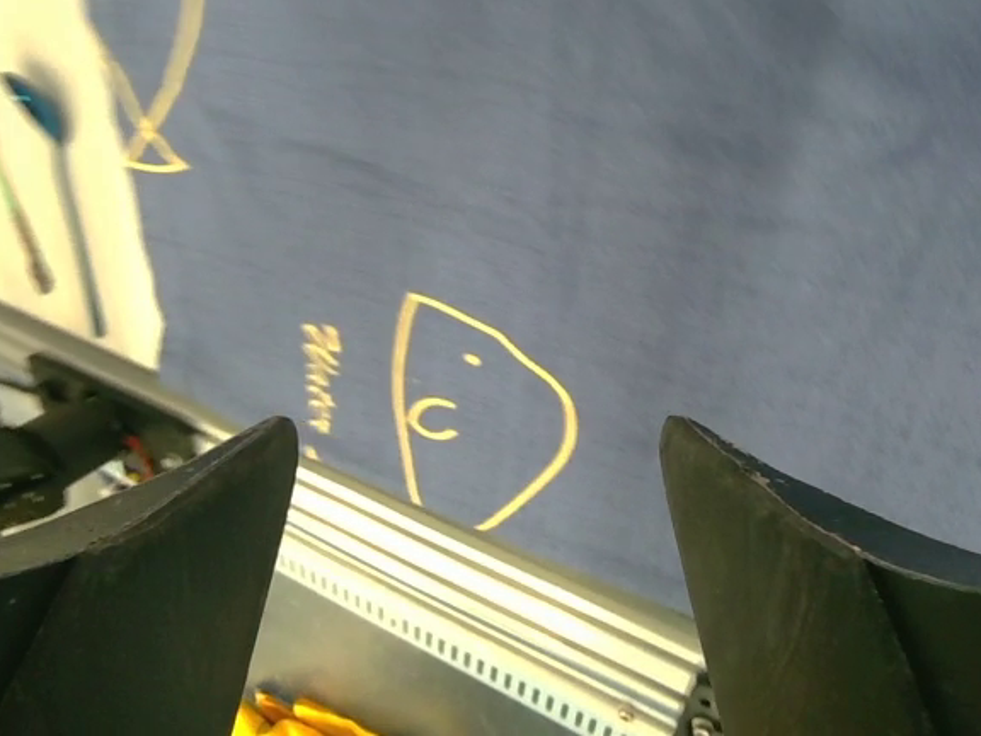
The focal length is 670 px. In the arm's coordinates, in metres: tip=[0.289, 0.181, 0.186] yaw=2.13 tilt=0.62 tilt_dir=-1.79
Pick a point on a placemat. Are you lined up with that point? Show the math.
Placemat: at (545, 174)
Spot straight below the gripper: (660, 228)
Offset right in the picture: about -0.054 m
Offset up in the picture: about 0.017 m
Picture right, in the arm's axes = (cos(yaw), sin(yaw)) = (cos(2.13), sin(2.13)) = (-0.531, 0.848)
Picture up, in the arm's axes = (-sin(yaw), cos(yaw)) = (-0.848, -0.531)
Move = offset right * picture right + offset up * picture up = -0.054 * (-0.531, 0.848) + 0.017 * (-0.848, -0.531) = (0.014, -0.055) m
New position = tip + move = (0.289, 0.181) + (0.014, -0.055) = (0.303, 0.126) m
Distance to move = sqrt(0.014^2 + (-0.055)^2) = 0.057 m
Lined up (within 0.02 m)? 0.057 >= 0.02, so no
